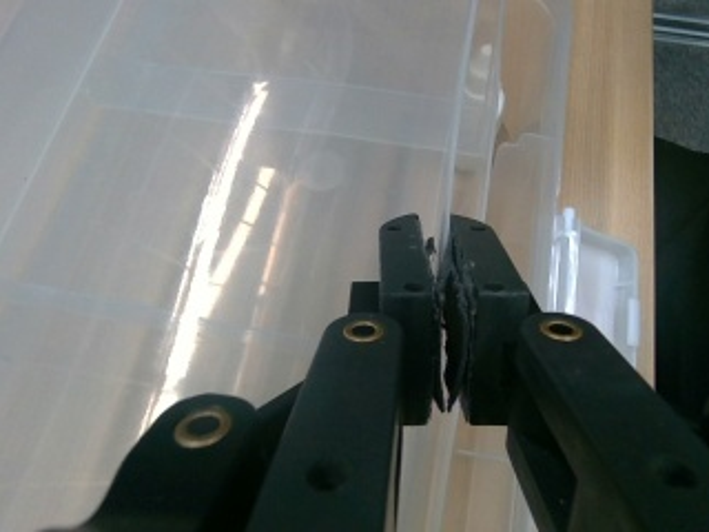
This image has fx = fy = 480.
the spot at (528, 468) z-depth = 7.0 centimetres
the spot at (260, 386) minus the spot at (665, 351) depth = -5.0 centimetres
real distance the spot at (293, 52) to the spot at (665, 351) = 26.9 centimetres
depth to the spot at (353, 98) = 25.1 centimetres
